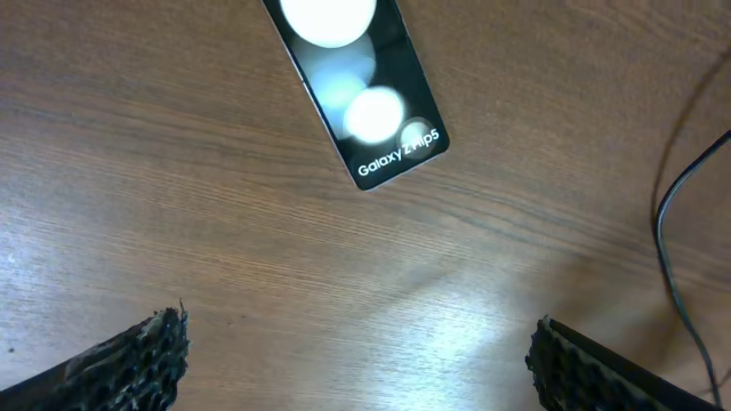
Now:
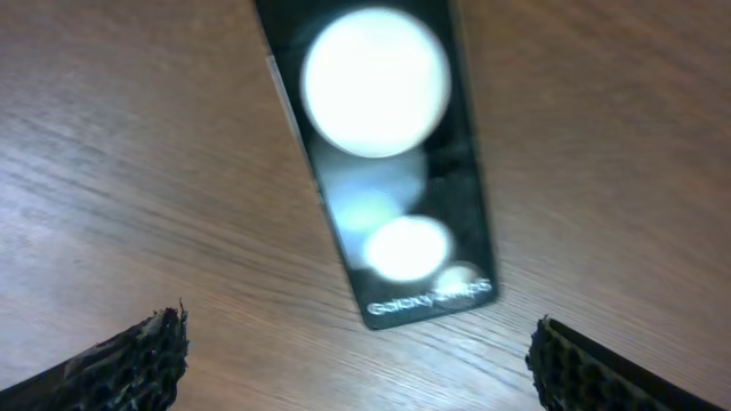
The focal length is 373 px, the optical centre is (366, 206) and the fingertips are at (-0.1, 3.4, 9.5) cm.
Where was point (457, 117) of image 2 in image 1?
[384, 7]
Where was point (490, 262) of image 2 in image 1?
[435, 114]
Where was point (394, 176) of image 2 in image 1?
[354, 58]
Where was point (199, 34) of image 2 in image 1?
out of view
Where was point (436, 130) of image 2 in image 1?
[372, 19]
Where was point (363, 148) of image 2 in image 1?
[328, 41]
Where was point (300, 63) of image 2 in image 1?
out of view
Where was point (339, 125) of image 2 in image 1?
[309, 25]
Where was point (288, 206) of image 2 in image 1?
[283, 101]
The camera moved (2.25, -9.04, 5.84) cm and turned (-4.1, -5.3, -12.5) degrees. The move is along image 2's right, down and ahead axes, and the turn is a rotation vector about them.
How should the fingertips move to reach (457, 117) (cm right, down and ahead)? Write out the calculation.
Match in image 1: (384, 7)
Lens distortion: small
Corrected for the turn = (384, 7) rotated by (4.1, 5.3, 12.5) degrees = (468, -19)
Shift in y = -19 - 117 = -136 px
Pixels from centre = -19 - 206 = -225 px
Depth = (focal length * move down - pixels from centre * move ahead) / shift = (373 * (-9.04) - (-225) * 5.84) / (-136) = (-3371.92 - (-1314)) / (-136) = -2057.92 / (-136) = 15.1 cm
Right of the camera = (x - centre x) * depth / focal length = (457 - 366) * 15.1 / 373 = 3.7 cm
Down from the camera = (y - centre y) * depth / focal length = (117 - 206) * 15.1 / 373 = -3.6 cm
From the fingertips = (right, down, depth) - fingertips = (3.7, -3.6, 15.1) - (-0.1, 3.4, 9.5) = (3.8, -7.0, 5.6) cm
If I closed now, would that point be between the fingertips? no
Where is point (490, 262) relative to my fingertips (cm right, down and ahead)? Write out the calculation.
Match in image 1: (435, 114)
Lens distortion: small
Corrected for the turn = (435, 114) rotated by (4.1, 5.3, 12.5) degrees = (495, 105)
Shift in y = 105 - 262 = -157 px
Pixels from centre = 105 - 206 = -101 px
Depth = (focal length * move down - pixels from centre * move ahead) / shift = (373 * (-9.04) - (-101) * 5.84) / (-157) = (-3371.92 - (-589.84)) / (-157) = -2782.08 / (-157) = 17.7 cm
Right of the camera = (x - centre x) * depth / focal length = (490 - 366) * 17.7 / 373 = 5.9 cm
Down from the camera = (y - centre y) * depth / focal length = (262 - 206) * 17.7 / 373 = 2.7 cm
From the fingertips = (right, down, depth) - fingertips = (5.9, 2.7, 17.7) - (-0.1, 3.4, 9.5) = (6.0, -0.7, 8.2) cm
If I closed now, would that point be between the fingertips? no
